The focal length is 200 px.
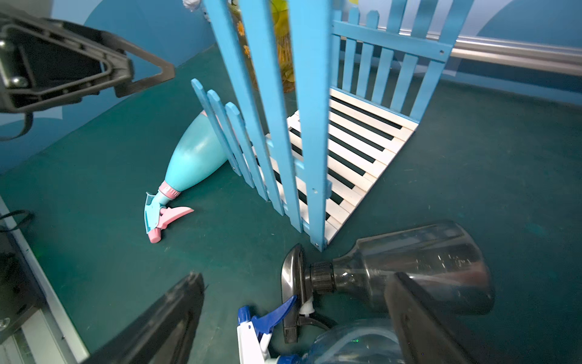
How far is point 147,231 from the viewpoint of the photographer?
32.6 cm

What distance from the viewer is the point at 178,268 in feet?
0.96

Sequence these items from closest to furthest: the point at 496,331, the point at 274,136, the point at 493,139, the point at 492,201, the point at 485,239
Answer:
the point at 274,136, the point at 496,331, the point at 485,239, the point at 492,201, the point at 493,139

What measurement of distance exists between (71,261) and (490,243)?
607 millimetres

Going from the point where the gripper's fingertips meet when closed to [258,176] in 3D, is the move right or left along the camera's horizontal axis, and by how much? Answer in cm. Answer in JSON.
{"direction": "left", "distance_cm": 4.7}

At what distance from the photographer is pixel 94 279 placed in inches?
11.72

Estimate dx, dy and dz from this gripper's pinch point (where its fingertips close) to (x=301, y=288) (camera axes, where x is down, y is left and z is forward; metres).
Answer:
(0.073, -0.013, 0.144)

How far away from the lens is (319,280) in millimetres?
234

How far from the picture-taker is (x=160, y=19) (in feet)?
2.05

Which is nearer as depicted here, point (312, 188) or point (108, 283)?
point (312, 188)

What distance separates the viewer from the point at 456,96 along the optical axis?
45.0 cm

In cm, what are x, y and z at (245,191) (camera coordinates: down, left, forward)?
(2.5, 7.7, 35.9)

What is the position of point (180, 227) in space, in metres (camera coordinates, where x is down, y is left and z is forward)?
(0.078, 0.177, 0.331)

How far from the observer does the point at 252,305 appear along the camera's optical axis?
255 mm

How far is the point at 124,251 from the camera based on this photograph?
31.7 centimetres

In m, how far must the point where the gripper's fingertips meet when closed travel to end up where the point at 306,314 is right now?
0.17

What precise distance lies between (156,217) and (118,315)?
0.409 feet

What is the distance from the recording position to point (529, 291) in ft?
0.76

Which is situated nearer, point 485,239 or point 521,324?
point 521,324

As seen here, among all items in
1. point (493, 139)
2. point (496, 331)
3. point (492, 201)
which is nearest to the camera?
point (496, 331)

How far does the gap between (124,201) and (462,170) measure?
0.59 metres

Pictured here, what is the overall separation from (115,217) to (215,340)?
273 mm

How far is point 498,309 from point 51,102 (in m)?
0.47

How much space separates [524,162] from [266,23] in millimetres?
459

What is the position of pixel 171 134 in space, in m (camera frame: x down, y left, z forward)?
(-0.090, 0.280, 0.482)

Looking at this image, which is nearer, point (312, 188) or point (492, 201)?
point (312, 188)

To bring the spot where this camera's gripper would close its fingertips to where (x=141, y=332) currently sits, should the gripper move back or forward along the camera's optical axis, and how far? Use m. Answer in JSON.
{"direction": "back", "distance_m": 0.029}
